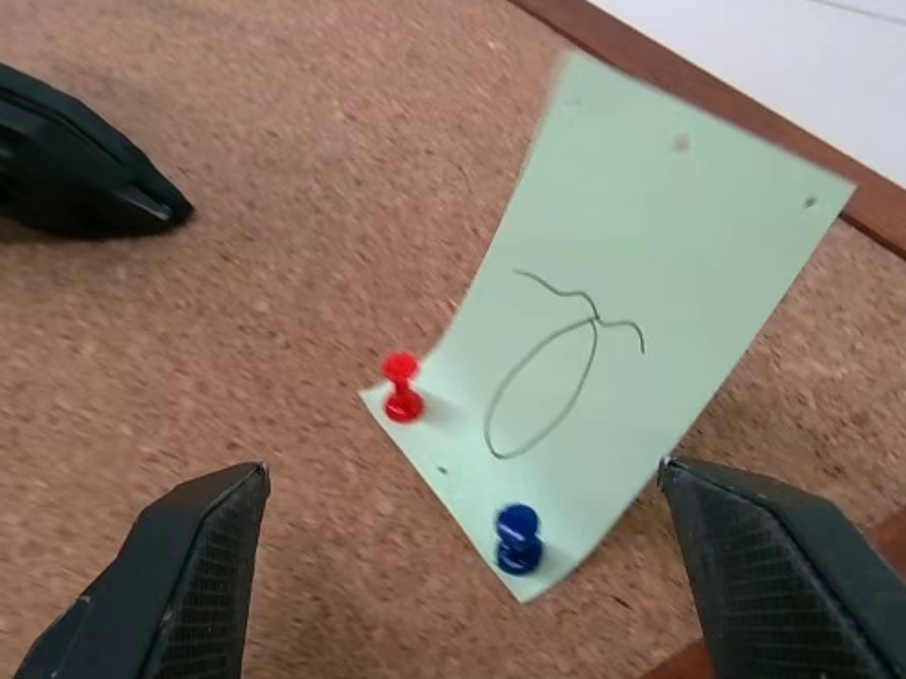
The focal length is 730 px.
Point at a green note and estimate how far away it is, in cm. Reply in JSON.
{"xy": [648, 291], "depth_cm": 11.8}
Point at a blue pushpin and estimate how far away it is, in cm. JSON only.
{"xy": [518, 535], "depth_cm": 10.9}
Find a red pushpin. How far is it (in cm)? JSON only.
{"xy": [403, 385], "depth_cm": 13.0}
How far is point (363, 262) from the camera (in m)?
0.16
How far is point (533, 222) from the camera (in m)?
0.13
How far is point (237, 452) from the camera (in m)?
0.13
